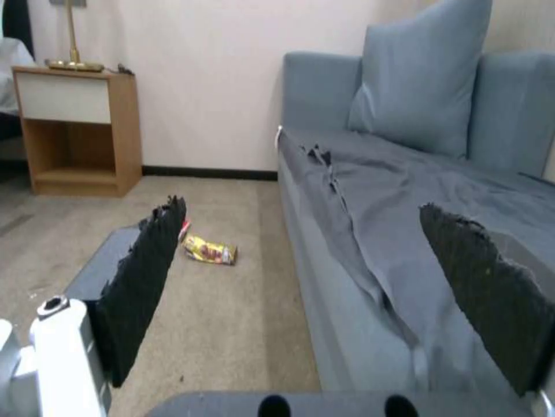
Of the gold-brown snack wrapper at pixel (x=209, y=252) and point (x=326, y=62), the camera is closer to the gold-brown snack wrapper at pixel (x=209, y=252).
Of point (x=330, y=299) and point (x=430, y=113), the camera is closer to point (x=330, y=299).
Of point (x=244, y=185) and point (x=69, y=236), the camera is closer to point (x=69, y=236).
